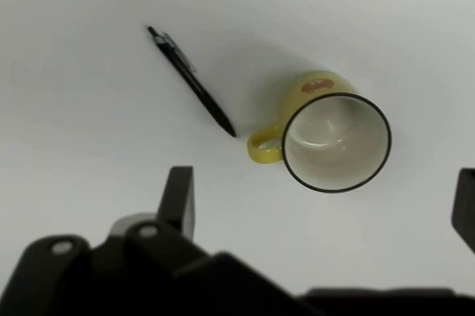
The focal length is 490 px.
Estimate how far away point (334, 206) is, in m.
0.553
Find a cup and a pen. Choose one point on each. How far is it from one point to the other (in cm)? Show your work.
Cup: pixel (299, 97), depth ≈ 43.7 cm
Pen: pixel (194, 83), depth ≈ 48.7 cm
Offset in the image plane ≈ 10.1 cm
Depth offset = 48.7 − 43.7 = 5.0 cm
Distance = √(offset in the image plane² + depth offset²) = √(10.1² + 5.0²) = 11.3 cm
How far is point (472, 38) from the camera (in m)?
0.483
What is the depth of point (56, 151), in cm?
52.0
